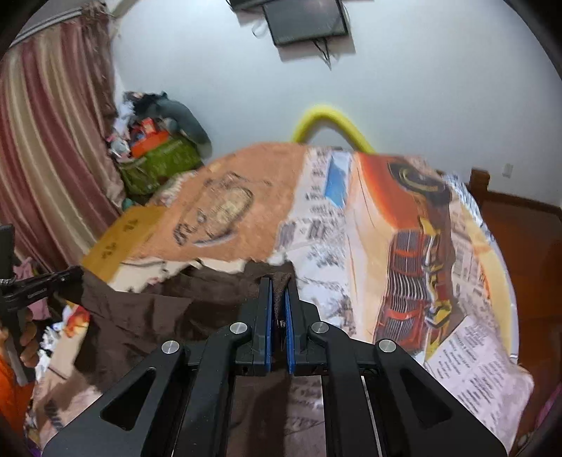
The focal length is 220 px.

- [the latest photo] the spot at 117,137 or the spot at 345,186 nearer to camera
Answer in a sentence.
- Between the spot at 117,137 and the spot at 345,186, the one more in the foreground is the spot at 345,186.
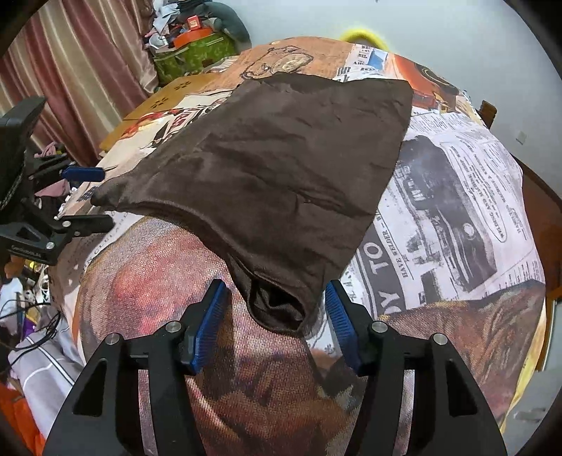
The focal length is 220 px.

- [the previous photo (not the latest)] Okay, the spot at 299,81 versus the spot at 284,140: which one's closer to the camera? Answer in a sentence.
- Between the spot at 299,81 and the spot at 284,140, the one closer to the camera is the spot at 299,81.
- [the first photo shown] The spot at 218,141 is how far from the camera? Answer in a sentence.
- From where the picture was taken, the spot at 218,141 is about 1.47 metres away.
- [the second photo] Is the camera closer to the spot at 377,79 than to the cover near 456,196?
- No
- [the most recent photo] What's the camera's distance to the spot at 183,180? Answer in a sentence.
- The range from the camera to the spot at 183,180 is 0.16 metres.
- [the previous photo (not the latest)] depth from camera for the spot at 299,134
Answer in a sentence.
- In camera coordinates, the spot at 299,134 has a depth of 1.22 metres.
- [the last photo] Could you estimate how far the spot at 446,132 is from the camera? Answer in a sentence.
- Relative to the camera, the spot at 446,132 sits at a depth of 0.19 metres.
